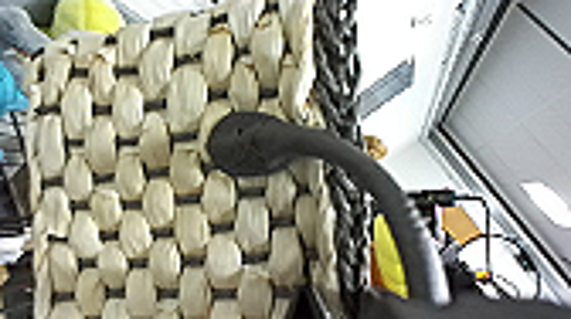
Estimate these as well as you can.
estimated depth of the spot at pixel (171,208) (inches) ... 5.7
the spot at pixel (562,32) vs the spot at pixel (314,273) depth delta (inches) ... 47.8
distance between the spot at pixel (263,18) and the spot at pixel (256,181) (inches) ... 2.6
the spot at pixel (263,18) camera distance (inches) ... 4.8
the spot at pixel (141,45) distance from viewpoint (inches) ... 5.5
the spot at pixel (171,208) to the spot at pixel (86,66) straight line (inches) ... 3.2
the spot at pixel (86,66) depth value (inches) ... 5.9
